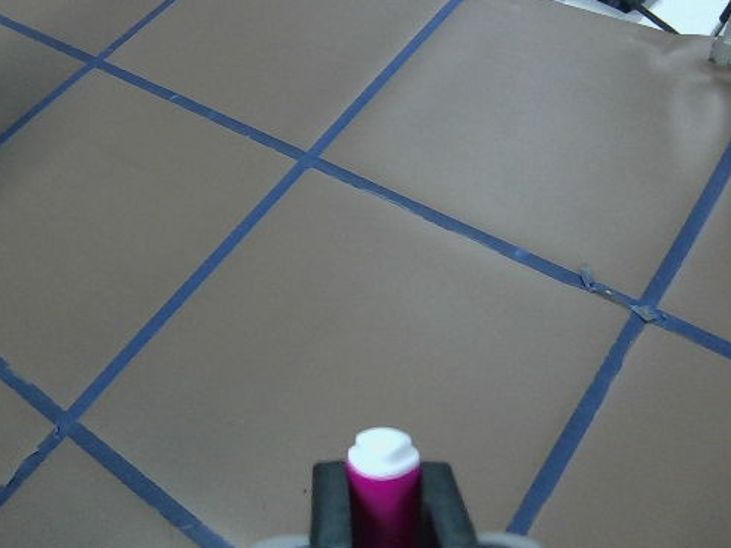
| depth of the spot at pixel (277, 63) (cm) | 57 |
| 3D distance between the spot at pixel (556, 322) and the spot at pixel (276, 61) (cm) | 32 |
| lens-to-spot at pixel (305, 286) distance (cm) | 44 |
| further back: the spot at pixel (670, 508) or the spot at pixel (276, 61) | spot at pixel (276, 61) |
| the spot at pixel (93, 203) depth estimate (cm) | 50 |
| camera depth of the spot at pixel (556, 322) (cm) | 41 |
